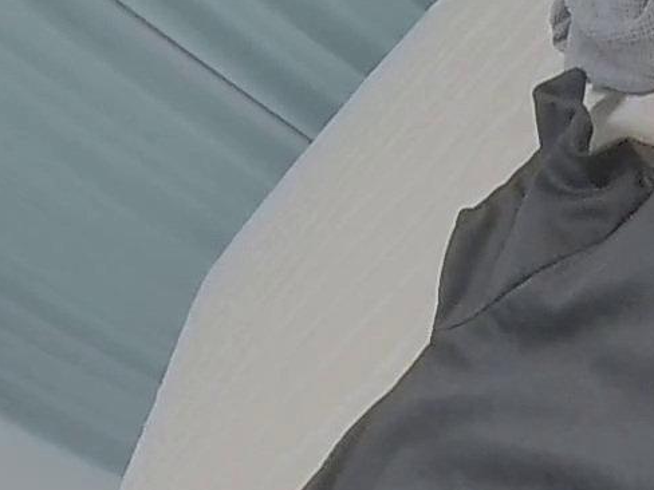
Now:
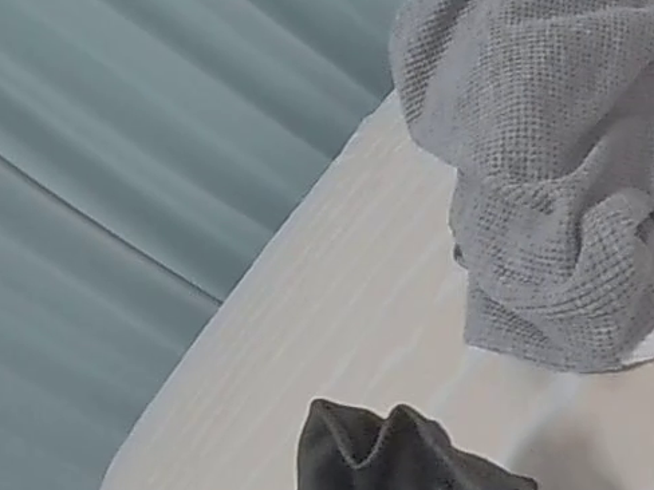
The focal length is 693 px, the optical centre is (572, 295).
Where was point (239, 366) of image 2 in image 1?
[345, 165]
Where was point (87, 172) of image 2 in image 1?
[193, 11]
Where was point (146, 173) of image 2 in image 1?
[249, 14]
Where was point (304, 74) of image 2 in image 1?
out of view
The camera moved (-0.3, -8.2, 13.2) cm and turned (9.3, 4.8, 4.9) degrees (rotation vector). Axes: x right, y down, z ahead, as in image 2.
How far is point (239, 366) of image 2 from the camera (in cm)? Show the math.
Same point in image 1: (345, 165)
Lens distortion: too large to triangulate
Depth ≈ 75.5 cm
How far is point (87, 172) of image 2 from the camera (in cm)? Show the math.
Same point in image 1: (193, 11)
Lens distortion: too large to triangulate
Depth ≈ 129.0 cm
